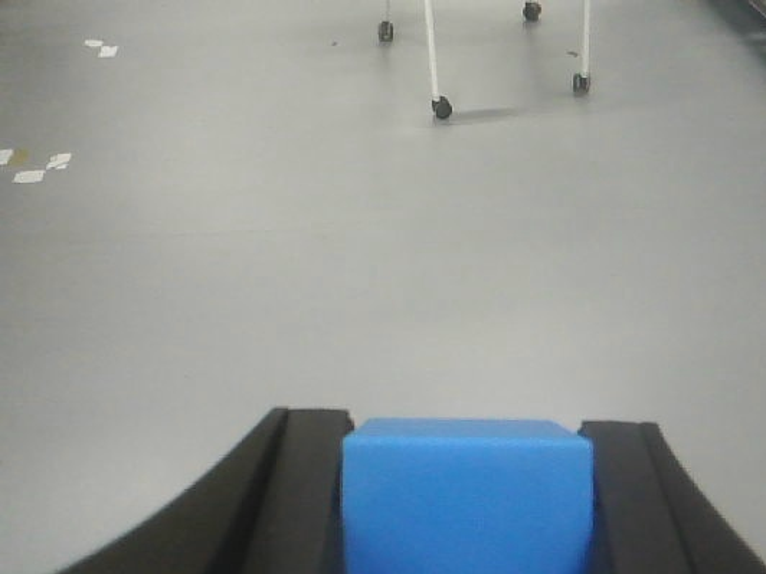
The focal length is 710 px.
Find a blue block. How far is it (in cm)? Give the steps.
Location: (468, 511)
Edge pixels: (346, 554), (585, 557)
Span in pixels = √((585 − 346)² + (557 − 554)²) = 239 px
Physical span ≈ 3.8 cm
Distance = focal length × physical span ÷ span in pixels = 710 × 3.8 ÷ 239 = 11.3 cm
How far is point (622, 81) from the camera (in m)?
2.09
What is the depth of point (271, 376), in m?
1.37
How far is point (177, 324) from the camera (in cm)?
145.1
